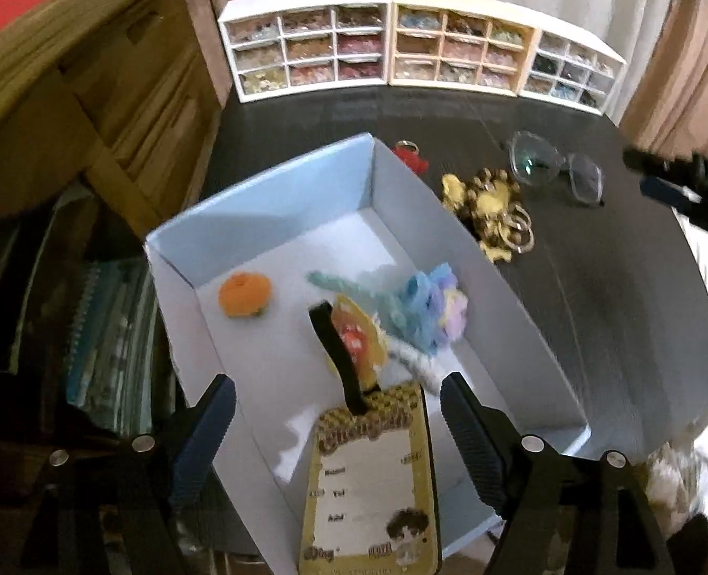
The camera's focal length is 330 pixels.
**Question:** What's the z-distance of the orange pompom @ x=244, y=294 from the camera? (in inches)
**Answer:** Roughly 7.7 in.

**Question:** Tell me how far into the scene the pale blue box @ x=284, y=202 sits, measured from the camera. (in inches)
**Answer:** 7.8 in or so.

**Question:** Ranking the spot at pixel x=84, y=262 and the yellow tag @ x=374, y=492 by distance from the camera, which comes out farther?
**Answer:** The spot at pixel x=84, y=262, I'd say.

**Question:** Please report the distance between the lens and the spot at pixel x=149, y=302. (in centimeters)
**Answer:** It's 37.1 cm away.

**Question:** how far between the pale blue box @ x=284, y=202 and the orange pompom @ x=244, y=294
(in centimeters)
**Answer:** I'd say 6.4 cm.

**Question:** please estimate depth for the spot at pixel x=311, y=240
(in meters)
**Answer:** It's roughly 0.232 m from the lens.

